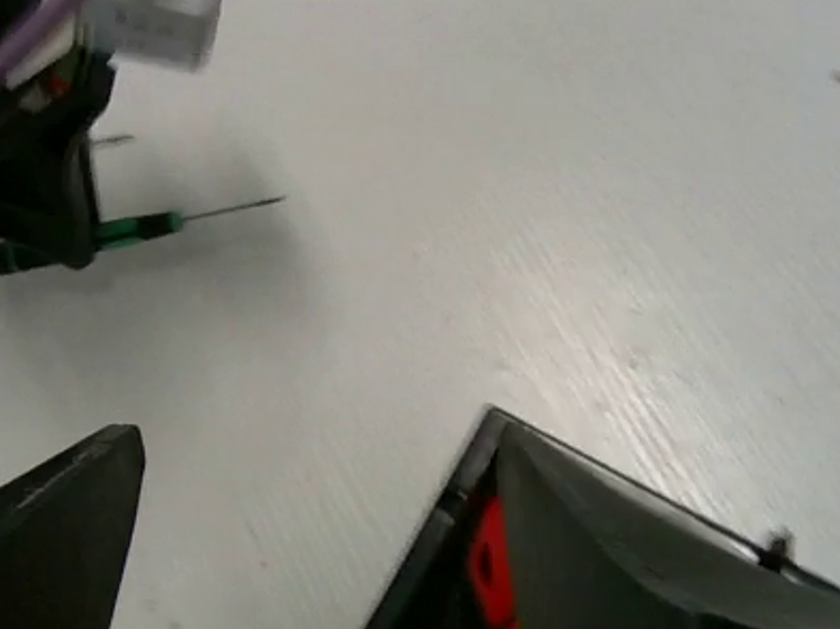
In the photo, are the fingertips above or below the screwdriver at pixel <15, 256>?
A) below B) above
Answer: A
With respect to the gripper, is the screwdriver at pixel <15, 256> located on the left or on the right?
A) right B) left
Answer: B
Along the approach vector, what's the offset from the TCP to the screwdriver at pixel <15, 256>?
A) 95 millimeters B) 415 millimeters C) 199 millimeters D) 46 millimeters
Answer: C
